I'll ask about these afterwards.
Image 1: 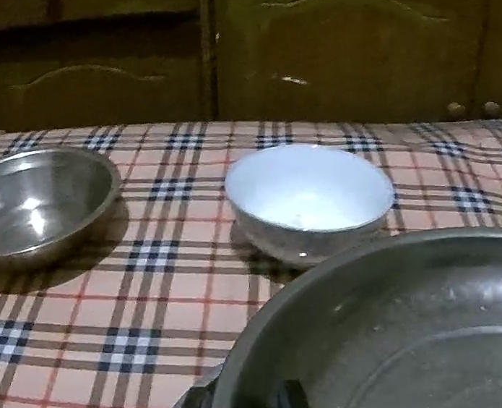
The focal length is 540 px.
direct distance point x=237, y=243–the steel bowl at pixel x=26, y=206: 8.0 in
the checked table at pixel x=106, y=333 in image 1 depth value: 14.5 in
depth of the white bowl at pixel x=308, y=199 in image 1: 17.8 in
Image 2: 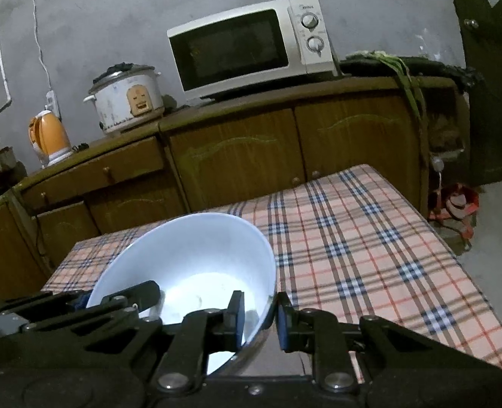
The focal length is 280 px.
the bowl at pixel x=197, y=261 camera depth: 7.9 in
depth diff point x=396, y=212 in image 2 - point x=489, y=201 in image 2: -25.0 in
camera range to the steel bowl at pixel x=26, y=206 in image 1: 18.8 in
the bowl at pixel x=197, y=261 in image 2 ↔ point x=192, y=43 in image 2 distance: 30.0 in
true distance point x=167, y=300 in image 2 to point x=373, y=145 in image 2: 29.0 in
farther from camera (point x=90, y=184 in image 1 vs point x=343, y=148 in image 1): point x=343, y=148 in image 1
